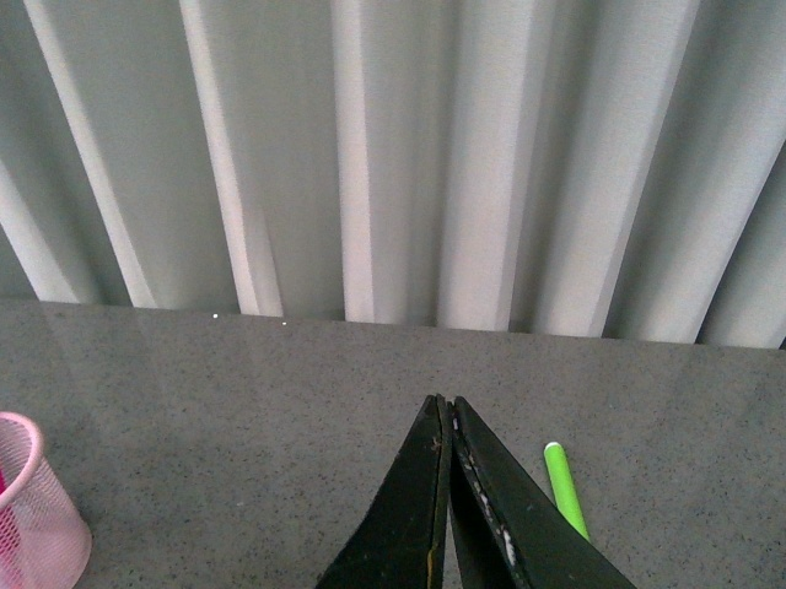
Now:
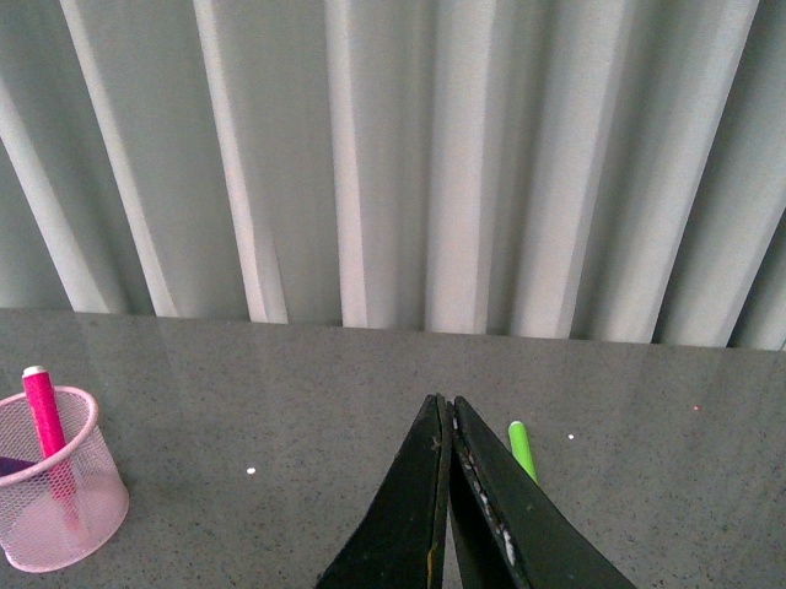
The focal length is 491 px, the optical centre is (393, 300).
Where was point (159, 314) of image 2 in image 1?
[135, 305]
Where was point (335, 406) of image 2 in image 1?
[340, 420]
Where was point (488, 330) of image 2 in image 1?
[510, 326]
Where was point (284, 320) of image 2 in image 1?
[279, 313]
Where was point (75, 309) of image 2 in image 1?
[40, 298]
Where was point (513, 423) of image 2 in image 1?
[550, 445]
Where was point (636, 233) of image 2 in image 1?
[689, 219]
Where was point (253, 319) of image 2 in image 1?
[244, 311]
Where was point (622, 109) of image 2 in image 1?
[684, 71]
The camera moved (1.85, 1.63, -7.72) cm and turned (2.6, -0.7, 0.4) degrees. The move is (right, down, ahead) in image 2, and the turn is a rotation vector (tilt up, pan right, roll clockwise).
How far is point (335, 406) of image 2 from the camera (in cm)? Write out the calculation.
Same point in image 1: (340, 420)
Lens distortion: small
Without the rotation = (340, 420) rotated by (-2.6, 0.7, -0.4) degrees = (346, 444)
Shift in y = 444 - 406 = 38 px
Pixels from centre = 444 - 300 = 144 px
Depth = (focal length · move down - pixels from centre · move ahead) / shift = (491 · 1.63 - 144 · (-7.72)) / 38 = (800.33 - (-1111.68)) / 38 = 1912.01 / 38 = 50.3 cm
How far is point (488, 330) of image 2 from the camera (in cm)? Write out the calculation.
Same point in image 1: (510, 326)
Lens distortion: small
Without the rotation = (510, 326) rotated by (-2.6, 0.7, -0.4) degrees = (517, 348)
Shift in x = 517 - 488 = 29 px
Pixels from centre = 517 - 393 = 124 px
Depth = (focal length · move right - pixels from centre · move ahead) / shift = (491 · 1.85 - 124 · (-7.72)) / 29 = (908.35 - (-957.28)) / 29 = 1865.63 / 29 = 64.3 cm
